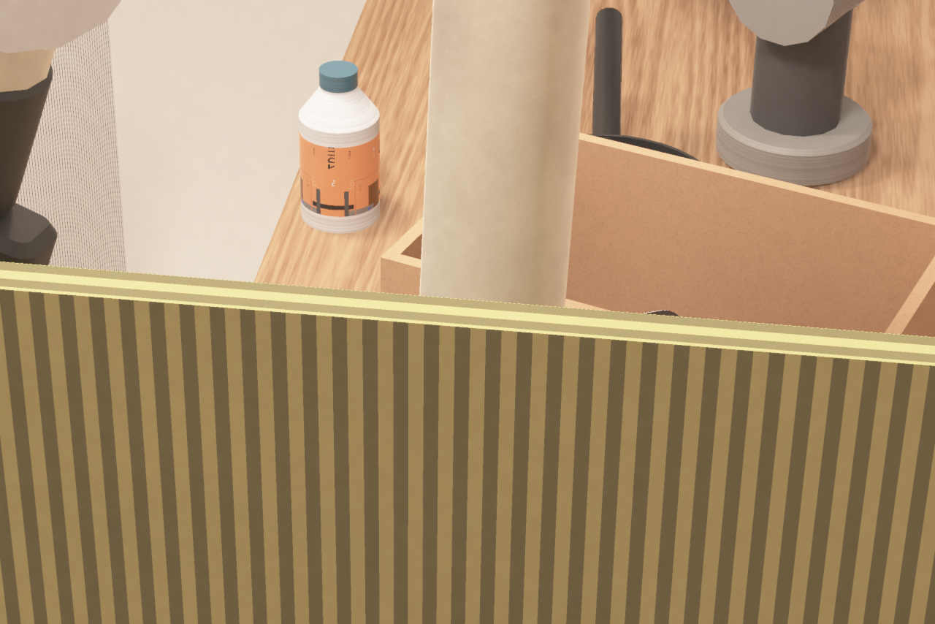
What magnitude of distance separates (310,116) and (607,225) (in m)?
0.357

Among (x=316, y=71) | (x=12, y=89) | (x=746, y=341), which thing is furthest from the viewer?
(x=316, y=71)

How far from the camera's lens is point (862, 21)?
7.229ft

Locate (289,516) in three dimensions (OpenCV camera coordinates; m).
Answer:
(-0.072, 0.082, 0.953)

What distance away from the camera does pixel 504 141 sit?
1.051 m

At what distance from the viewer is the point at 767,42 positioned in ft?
6.254

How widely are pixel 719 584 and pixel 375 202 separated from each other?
3.136 ft

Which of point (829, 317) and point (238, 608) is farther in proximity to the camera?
point (829, 317)

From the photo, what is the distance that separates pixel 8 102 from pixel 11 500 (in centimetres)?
16.3

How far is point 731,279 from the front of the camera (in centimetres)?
152.4

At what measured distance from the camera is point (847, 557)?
927 mm

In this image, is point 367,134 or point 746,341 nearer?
point 746,341

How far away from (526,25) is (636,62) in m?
1.112

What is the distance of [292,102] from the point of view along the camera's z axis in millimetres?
3735

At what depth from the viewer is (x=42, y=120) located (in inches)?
89.96

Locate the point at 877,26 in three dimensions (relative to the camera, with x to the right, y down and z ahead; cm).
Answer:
(38.1, -26.5, 219.4)

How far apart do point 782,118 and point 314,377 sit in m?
1.075

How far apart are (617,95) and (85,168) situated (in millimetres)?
797

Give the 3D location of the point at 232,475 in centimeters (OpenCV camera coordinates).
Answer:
(-9.4, 6.5, 94.5)

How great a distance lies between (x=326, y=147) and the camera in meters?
1.817

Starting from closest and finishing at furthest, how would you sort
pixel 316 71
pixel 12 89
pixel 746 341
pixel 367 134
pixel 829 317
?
pixel 746 341
pixel 12 89
pixel 829 317
pixel 367 134
pixel 316 71

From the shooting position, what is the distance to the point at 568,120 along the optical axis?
1.061m

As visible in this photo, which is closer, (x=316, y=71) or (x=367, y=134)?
(x=367, y=134)
